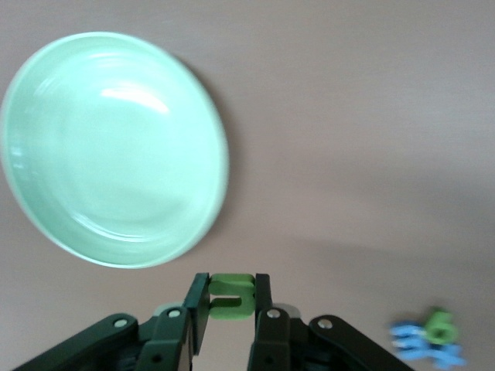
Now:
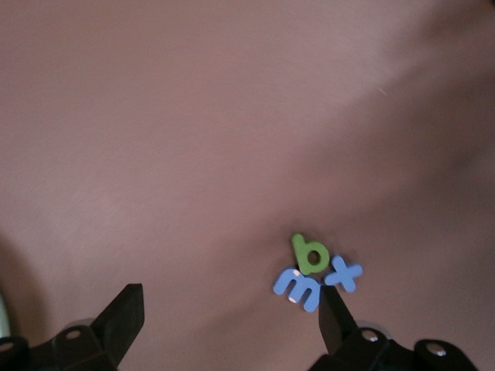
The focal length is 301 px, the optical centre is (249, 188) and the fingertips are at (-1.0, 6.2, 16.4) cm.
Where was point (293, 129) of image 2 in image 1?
out of view
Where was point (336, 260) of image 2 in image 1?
[454, 347]
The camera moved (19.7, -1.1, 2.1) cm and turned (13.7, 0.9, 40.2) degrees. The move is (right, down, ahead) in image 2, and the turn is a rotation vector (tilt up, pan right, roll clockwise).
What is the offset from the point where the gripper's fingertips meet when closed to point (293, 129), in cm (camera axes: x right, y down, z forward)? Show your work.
Same point in image 1: out of view, so can't triangulate
Depth by eye ≈ 23.2 cm
Right of the camera = (x − centre x) × depth ÷ focal length = (293 − 249) × 23.2 ÷ 301 = 3.4 cm
Down from the camera = (y − centre y) × depth ÷ focal length = (129 − 188) × 23.2 ÷ 301 = -4.5 cm
From the fingertips = (right, down, depth) − fingertips = (3.4, -4.5, 23.2) − (-1.0, 6.2, 16.4) = (4.4, -10.7, 6.8) cm
Between the fingers? no
